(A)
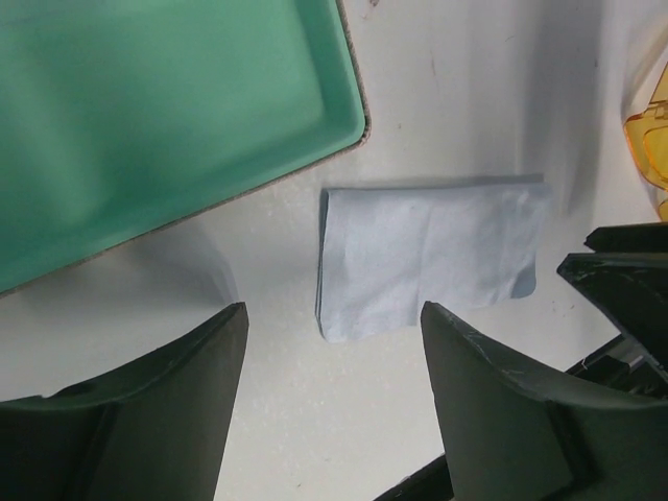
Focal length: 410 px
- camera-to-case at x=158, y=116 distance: 124 mm
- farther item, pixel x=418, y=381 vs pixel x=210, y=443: Pixel x=418, y=381
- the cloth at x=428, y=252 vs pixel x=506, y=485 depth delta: 119 mm
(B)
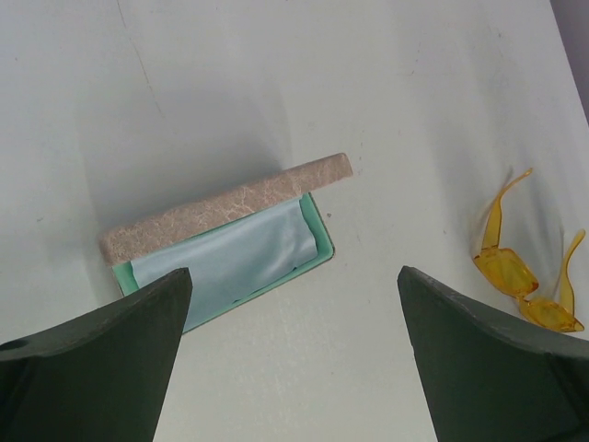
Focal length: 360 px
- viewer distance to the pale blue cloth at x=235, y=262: 276 mm
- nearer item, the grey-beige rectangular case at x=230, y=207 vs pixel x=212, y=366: The grey-beige rectangular case at x=230, y=207
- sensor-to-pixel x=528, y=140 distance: 487 mm
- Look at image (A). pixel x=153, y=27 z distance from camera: 117 mm
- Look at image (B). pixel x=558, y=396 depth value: 59 mm
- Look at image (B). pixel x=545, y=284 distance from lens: 445 mm
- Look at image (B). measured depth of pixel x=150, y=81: 275 mm
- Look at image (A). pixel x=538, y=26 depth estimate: 189 mm
